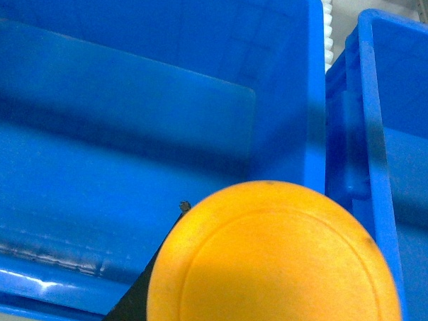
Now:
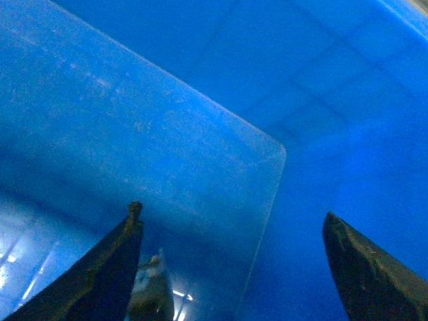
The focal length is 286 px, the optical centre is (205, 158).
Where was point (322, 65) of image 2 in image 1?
[240, 20]
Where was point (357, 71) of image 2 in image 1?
[259, 16]
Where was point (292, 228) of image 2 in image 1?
[262, 126]
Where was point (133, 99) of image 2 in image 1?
[147, 82]
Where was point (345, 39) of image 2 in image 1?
[242, 0]
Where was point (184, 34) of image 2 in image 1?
[165, 32]
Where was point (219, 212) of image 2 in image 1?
[216, 135]
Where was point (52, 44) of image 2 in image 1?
[95, 64]
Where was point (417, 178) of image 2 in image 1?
[299, 53]
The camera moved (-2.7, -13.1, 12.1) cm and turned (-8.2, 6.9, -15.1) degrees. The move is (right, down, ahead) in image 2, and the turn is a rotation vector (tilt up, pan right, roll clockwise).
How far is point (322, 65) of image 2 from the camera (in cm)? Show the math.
Match in image 1: (240, 20)
Lens distortion: small
Without the rotation = (240, 20) rotated by (8.2, -6.9, 15.1) degrees = (250, -21)
Parallax in y = -21 - 65 = -86 px
Pixels from centre = -21 - 158 = -179 px
Depth = (focal length * move down - pixels from centre * move ahead) / parallax = (286 * (-13.1) - (-179) * 12.1) / (-86) = (-3746.6 - (-2165.9)) / (-86) = -1580.7 / (-86) = 18.4 cm
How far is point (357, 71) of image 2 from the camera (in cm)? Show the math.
Match in image 1: (259, 16)
Lens distortion: small
Without the rotation = (259, 16) rotated by (8.2, -6.9, 15.1) degrees = (270, -18)
Parallax in y = -18 - 71 = -89 px
Pixels from centre = -18 - 158 = -176 px
Depth = (focal length * move down - pixels from centre * move ahead) / parallax = (286 * (-13.1) - (-176) * 12.1) / (-89) = (-3746.6 - (-2129.6)) / (-89) = -1617 / (-89) = 18.2 cm
